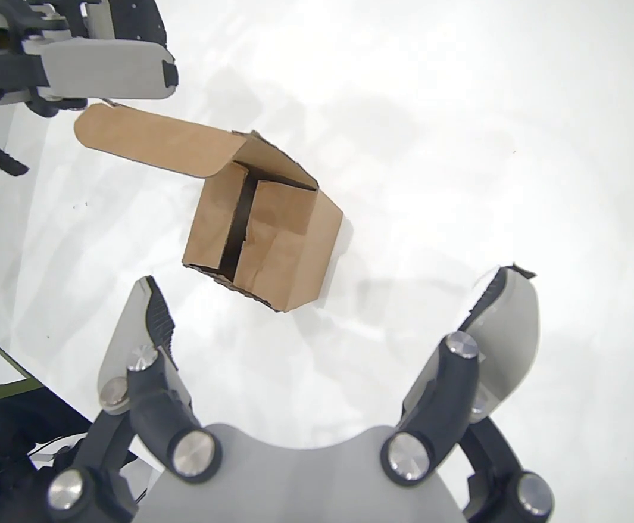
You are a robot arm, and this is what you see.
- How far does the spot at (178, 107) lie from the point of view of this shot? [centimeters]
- 29.7 cm.
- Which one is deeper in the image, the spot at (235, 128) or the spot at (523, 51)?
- The spot at (235, 128).
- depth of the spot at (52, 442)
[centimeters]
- 66.4 cm.
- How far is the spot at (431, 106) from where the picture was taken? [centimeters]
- 22.8 cm.
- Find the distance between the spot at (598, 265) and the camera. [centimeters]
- 19.6 cm.
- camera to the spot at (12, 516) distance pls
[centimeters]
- 47.3 cm.
